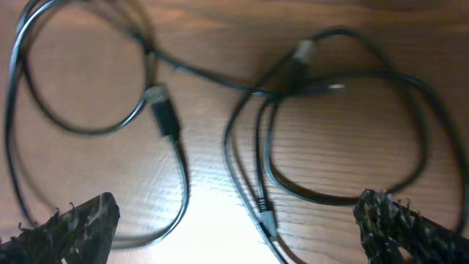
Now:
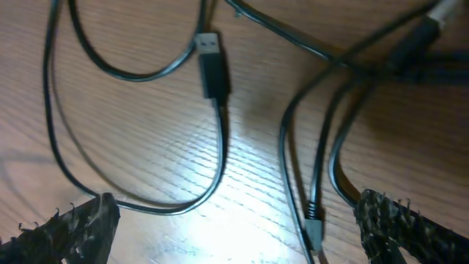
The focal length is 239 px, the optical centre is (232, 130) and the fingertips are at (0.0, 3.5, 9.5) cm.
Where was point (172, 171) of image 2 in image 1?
[145, 204]
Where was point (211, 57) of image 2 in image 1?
[161, 104]
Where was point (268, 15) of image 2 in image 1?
[199, 66]
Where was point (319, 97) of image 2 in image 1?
[247, 119]
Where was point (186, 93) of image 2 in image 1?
[145, 136]
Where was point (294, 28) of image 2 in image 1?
[218, 73]
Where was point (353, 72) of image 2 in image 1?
[265, 97]
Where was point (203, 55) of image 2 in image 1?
[154, 103]
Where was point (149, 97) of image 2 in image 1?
[112, 147]
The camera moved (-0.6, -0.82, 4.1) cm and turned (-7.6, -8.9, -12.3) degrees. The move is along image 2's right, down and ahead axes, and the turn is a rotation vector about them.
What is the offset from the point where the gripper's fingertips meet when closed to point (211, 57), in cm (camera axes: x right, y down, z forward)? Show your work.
Same point in image 1: (161, 104)
Lens distortion: small
With the camera's turn undone = (161, 104) rotated by (7.6, 8.9, 12.3) degrees = (209, 62)
Shift in y = 62 - 57 = 5 px, too small to triangulate
Estimated depth ≈ 14.5 cm
Right of the camera = (x - centre x) * depth / focal length = (211 - 232) * 14.5 / 239 = -1.3 cm
Down from the camera = (y - centre y) * depth / focal length = (57 - 130) * 14.5 / 239 = -4.4 cm
Offset = (right, down, depth) - fingertips = (-1.3, -4.4, 14.5) - (0.0, 3.5, 9.5) = (-1.3, -7.9, 5.0) cm
Between the fingers? no
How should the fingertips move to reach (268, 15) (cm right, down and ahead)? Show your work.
Same point in image 1: (199, 66)
Lens distortion: small, but the shift is too small to rely on once the turn is undone
Estimated depth ≈ 13.8 cm
Right of the camera = (x - centre x) * depth / focal length = (268 - 232) * 13.8 / 239 = 2.1 cm
Down from the camera = (y - centre y) * depth / focal length = (15 - 130) * 13.8 / 239 = -6.6 cm
Offset = (right, down, depth) - fingertips = (2.1, -6.6, 13.8) - (0.0, 3.5, 9.5) = (2.1, -10.1, 4.3) cm
Between the fingers? no
